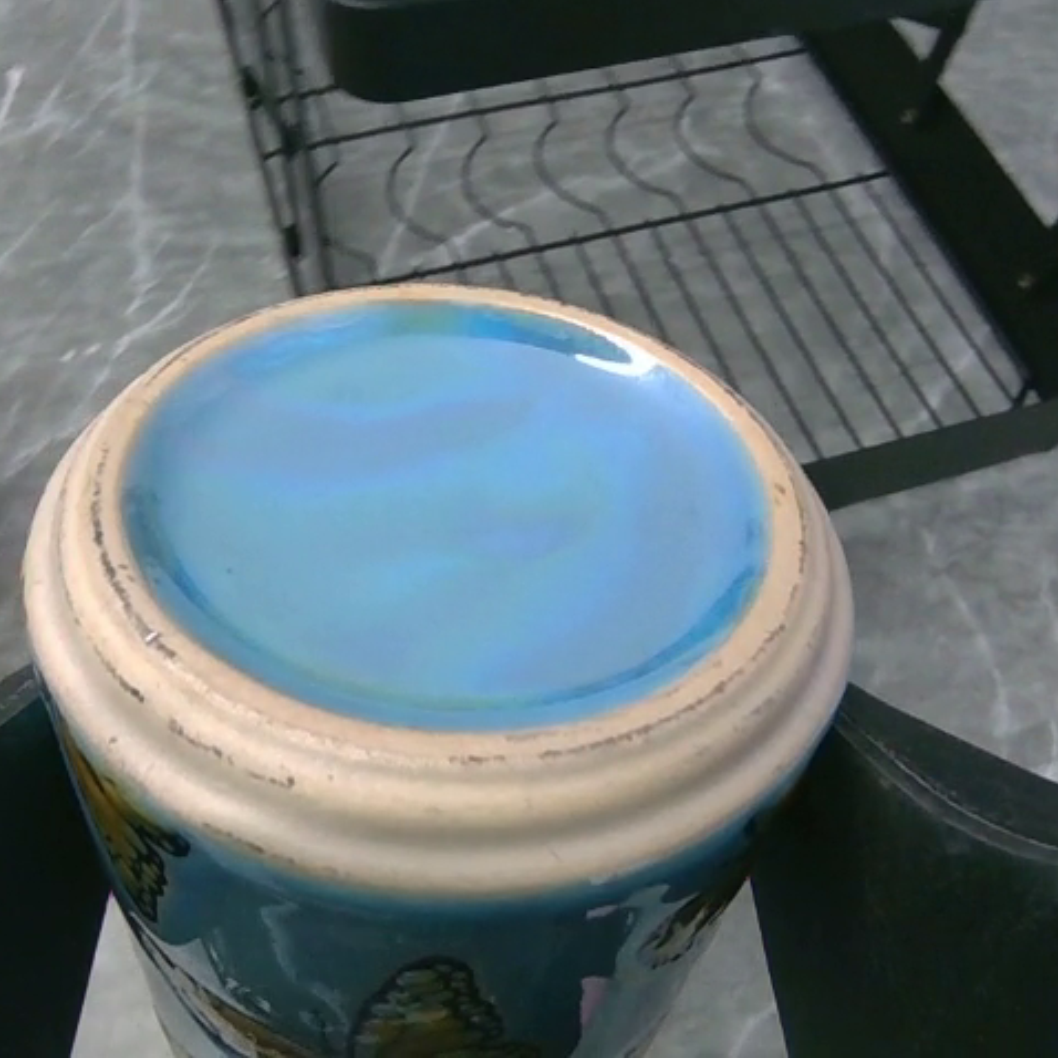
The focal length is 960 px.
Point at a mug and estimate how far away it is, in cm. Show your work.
Location: (434, 576)
Opposite edges: (40, 671), (844, 671)
Size in pixels = 844 - 40 = 804 px
Real size ~ 7.2 cm
Depth = focal length * real size / size in pixels = 960 * 7.2 / 804 = 8.6 cm
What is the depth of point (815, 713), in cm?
8.7
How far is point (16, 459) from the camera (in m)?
0.387
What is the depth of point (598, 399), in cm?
11.0
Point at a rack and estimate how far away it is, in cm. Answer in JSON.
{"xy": [753, 195], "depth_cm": 44.9}
